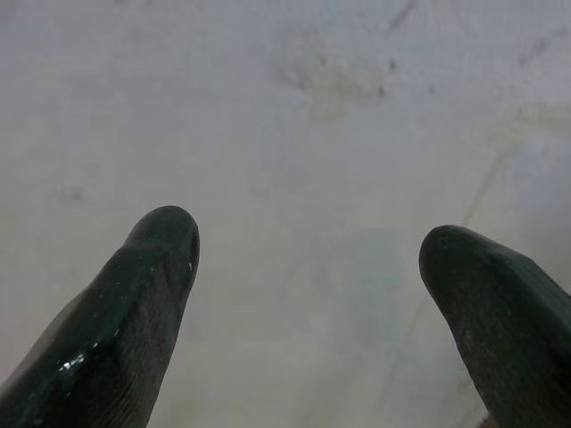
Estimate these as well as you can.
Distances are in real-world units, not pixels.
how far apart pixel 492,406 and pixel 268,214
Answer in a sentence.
It's about 322 millimeters.
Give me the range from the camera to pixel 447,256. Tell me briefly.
Approximately 91 millimeters.
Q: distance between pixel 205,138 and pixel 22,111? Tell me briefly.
~144 millimeters
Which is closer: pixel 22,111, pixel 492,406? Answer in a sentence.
Pretty sure it's pixel 492,406.
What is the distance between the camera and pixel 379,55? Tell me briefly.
Depth: 317 millimeters.
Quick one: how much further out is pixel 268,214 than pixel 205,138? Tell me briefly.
Just about 57 millimeters.
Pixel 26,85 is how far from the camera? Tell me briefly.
279 millimeters, roughly.
